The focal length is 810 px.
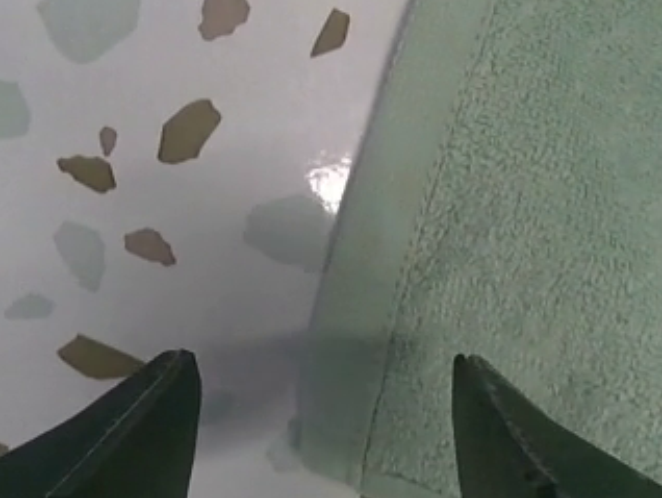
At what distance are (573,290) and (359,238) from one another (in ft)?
0.169

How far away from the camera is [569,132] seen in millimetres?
169

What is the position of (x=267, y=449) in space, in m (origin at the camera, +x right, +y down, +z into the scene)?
(-0.013, 0.043, 0.175)

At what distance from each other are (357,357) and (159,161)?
0.192 feet

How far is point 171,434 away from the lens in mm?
128

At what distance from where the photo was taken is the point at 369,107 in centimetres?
15.8

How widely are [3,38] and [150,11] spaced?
0.025m

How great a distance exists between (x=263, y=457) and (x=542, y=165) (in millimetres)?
86

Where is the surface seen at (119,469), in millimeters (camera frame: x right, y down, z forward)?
(-26, 27, 100)

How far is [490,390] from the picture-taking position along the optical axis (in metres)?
0.119

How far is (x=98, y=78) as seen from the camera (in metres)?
0.144

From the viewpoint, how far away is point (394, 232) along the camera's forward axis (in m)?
0.167

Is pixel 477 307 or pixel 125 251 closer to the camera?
pixel 125 251

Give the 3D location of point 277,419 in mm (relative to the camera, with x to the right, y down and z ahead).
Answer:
(-11, 36, 173)

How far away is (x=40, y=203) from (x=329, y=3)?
0.064m

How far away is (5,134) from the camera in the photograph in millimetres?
143

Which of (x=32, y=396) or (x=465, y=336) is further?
(x=465, y=336)

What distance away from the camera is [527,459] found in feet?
0.305

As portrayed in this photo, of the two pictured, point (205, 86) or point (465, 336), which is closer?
point (205, 86)

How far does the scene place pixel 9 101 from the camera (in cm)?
14.1

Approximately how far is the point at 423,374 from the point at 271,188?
0.180ft
